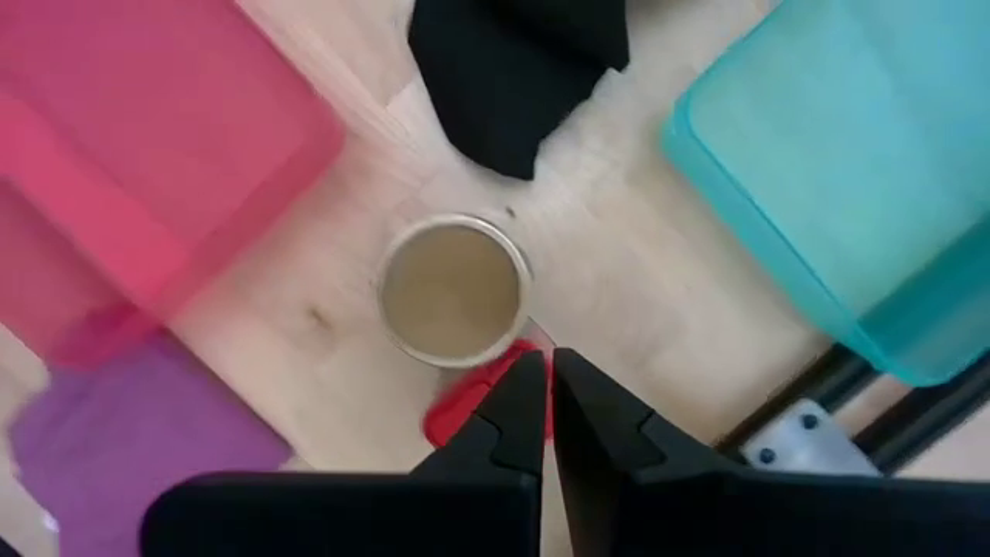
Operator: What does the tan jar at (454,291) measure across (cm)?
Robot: It measures about 5.5 cm.
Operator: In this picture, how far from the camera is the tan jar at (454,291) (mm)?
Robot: Roughly 186 mm from the viewpoint.
